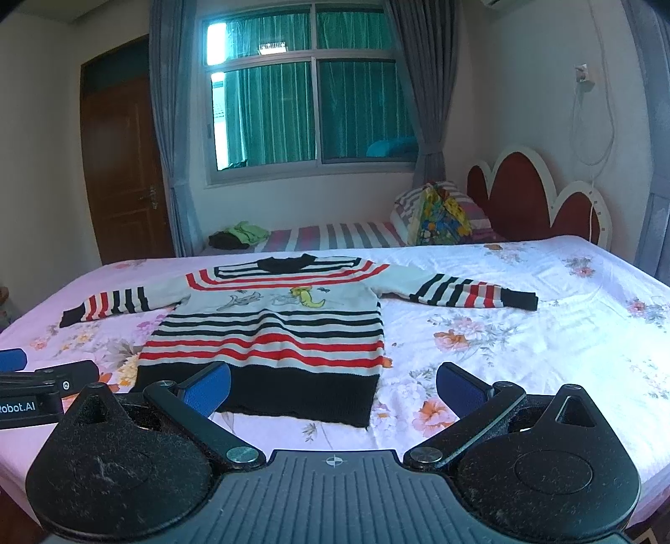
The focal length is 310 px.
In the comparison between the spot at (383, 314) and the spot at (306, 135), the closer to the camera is the spot at (383, 314).
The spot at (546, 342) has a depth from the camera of 0.418 m.
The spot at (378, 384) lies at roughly 0.386 m from the camera.
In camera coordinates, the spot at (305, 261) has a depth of 0.787 m.
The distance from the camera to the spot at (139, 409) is 0.074 m.
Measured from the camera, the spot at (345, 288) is 0.638 m away.
